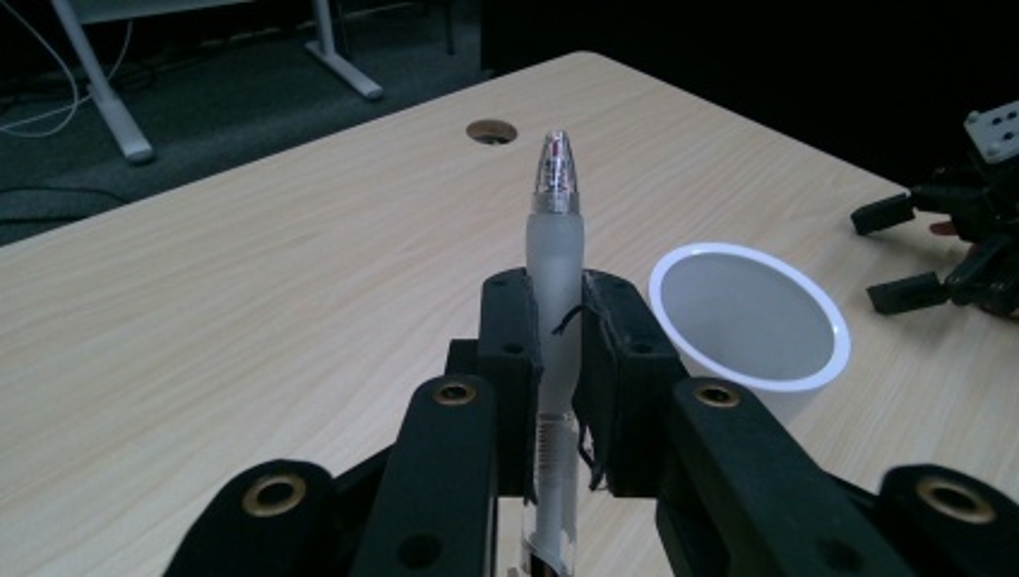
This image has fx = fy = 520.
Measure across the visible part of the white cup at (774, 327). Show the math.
Actual span ≈ 8.6 cm
Endpoints: (650, 277), (848, 357)
Apparent span = √((848 − 650)² + (357 − 277)²) = 214 px
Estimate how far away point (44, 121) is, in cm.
159.8
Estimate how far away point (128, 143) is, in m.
1.468
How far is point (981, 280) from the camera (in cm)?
32.4
